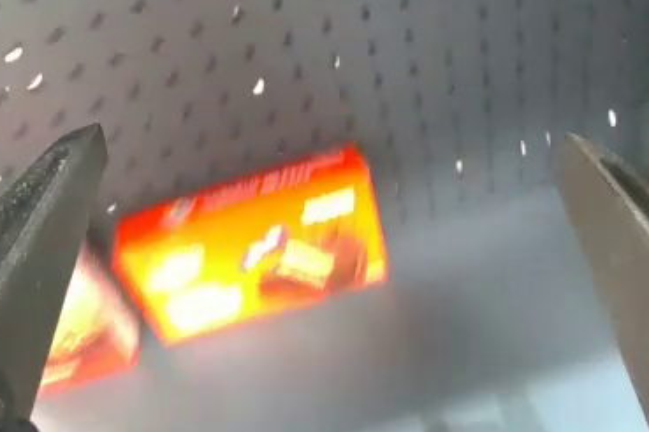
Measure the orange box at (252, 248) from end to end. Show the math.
Physical span ≈ 17.7 cm
Edge pixels: (129, 287), (377, 210)
Span in pixels = √((377 − 129)² + (287 − 210)²) = 260 px
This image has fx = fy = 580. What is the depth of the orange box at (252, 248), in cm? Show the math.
Depth = focal length × physical span / span in pixels = 580 × 17.7 / 260 = 39.5 cm
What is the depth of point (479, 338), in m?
0.387
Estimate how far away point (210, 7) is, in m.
0.333
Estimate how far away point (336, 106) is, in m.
0.392
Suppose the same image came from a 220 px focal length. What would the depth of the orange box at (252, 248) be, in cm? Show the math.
Depth = focal length × physical span / span in pixels = 220 × 17.7 / 260 = 15.0 cm
